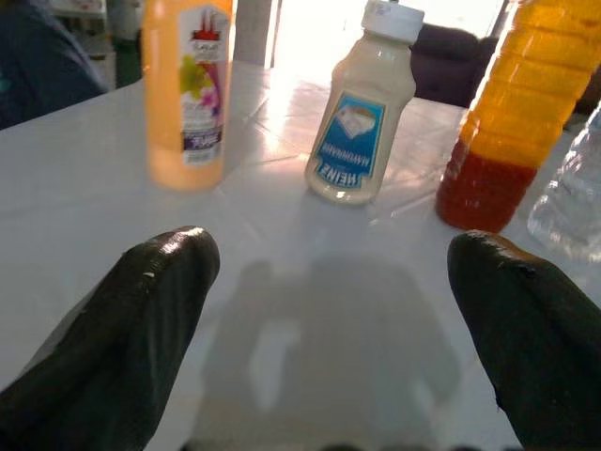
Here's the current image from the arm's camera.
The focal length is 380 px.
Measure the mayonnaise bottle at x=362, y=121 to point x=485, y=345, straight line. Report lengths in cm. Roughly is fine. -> Just about 20 cm.
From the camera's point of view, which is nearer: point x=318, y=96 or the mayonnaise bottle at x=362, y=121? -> I'd say the mayonnaise bottle at x=362, y=121.
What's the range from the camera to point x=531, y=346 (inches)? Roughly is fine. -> Looks like 3 in.
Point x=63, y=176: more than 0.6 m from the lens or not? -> no
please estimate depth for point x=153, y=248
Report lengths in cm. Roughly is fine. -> Somewhere near 8 cm.
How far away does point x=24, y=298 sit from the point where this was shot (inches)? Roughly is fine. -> Point x=24, y=298 sits about 7 in away.
